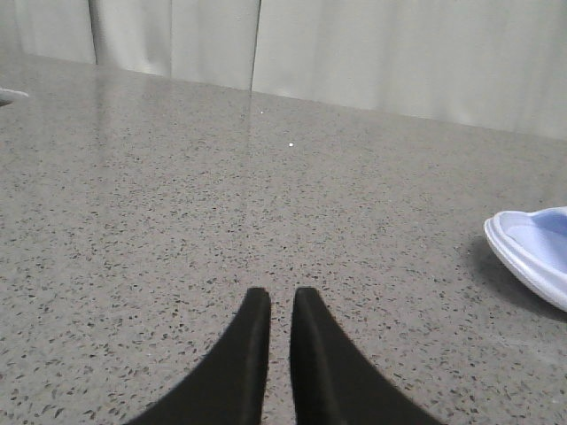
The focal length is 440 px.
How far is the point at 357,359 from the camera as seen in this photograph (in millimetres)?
80

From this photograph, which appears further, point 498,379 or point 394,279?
point 394,279

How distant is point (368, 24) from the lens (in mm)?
570

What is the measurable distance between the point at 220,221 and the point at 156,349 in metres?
0.116

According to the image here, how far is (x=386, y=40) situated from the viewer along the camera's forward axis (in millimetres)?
577

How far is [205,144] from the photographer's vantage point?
42.4cm

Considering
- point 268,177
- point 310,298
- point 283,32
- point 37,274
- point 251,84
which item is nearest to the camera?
point 310,298

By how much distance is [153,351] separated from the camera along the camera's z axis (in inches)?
7.61

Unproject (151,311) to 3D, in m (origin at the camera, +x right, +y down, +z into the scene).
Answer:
(-0.065, 0.057, 0.215)

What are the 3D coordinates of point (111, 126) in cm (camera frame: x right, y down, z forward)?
(-17.2, -6.9, 43.9)

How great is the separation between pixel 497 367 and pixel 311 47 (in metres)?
0.476

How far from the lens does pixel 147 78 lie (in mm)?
624

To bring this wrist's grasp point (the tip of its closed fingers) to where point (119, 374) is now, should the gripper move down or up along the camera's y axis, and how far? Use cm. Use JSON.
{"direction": "down", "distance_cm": 4.1}

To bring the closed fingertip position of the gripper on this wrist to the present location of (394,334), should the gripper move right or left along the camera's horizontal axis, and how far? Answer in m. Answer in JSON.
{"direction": "right", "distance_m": 0.056}

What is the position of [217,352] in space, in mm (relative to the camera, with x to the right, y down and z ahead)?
(-12, 29, 80)

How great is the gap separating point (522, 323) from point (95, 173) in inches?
12.07

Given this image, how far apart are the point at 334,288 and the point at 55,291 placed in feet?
0.478

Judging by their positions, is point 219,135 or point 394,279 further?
point 219,135

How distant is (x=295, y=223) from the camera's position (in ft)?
1.013

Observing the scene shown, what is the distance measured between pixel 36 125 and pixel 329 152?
0.922 feet

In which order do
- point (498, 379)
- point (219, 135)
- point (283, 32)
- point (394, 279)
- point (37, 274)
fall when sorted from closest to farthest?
point (498, 379) < point (37, 274) < point (394, 279) < point (219, 135) < point (283, 32)

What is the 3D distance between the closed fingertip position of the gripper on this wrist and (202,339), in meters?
0.100

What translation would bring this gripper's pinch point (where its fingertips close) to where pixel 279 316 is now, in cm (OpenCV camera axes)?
(-0.2, 2.9, 10.6)

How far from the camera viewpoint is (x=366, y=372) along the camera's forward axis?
76 mm

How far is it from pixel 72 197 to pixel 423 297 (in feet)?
0.785

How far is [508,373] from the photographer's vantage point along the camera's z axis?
20.8 centimetres
